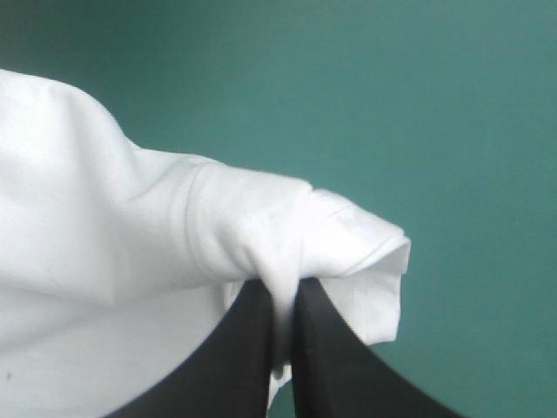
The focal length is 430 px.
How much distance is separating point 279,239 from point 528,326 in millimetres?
186

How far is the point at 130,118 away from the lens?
0.732 ft

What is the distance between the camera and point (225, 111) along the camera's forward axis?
23.0 cm

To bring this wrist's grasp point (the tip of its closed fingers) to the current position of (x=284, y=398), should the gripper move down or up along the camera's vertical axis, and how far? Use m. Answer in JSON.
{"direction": "down", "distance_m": 0.067}

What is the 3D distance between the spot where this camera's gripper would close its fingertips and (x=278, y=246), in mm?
23

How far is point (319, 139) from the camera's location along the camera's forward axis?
23.4cm

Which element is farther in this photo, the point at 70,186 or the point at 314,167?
the point at 314,167

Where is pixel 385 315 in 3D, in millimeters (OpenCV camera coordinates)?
(51, 61, 206)

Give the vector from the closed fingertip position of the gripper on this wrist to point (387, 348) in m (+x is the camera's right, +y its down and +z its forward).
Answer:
(0.054, 0.048, 0.094)

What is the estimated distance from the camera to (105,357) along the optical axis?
19.2 cm

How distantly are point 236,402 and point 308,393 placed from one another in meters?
0.014

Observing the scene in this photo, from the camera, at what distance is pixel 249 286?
107mm

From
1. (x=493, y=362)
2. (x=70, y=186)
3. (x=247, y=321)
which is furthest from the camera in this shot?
(x=493, y=362)

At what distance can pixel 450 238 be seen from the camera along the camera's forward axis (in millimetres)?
232

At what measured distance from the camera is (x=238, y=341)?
82 millimetres

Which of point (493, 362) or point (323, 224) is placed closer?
point (323, 224)

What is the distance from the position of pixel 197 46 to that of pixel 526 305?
0.732 ft

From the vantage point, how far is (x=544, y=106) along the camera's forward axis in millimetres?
255

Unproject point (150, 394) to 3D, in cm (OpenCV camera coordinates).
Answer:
(-1.9, 3.1, 6.5)

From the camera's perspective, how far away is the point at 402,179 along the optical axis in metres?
0.235

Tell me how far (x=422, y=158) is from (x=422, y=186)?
1.6cm

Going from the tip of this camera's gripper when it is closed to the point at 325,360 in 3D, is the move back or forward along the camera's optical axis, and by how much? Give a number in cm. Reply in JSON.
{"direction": "back", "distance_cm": 4.6}

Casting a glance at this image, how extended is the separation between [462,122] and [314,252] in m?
0.172

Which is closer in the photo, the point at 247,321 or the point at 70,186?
the point at 247,321

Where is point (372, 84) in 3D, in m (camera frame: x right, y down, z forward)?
(0.053, -0.059, 0.244)

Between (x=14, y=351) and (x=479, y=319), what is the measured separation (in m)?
0.221

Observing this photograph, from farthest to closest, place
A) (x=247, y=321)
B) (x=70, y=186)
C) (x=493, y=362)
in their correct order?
(x=493, y=362) > (x=70, y=186) > (x=247, y=321)
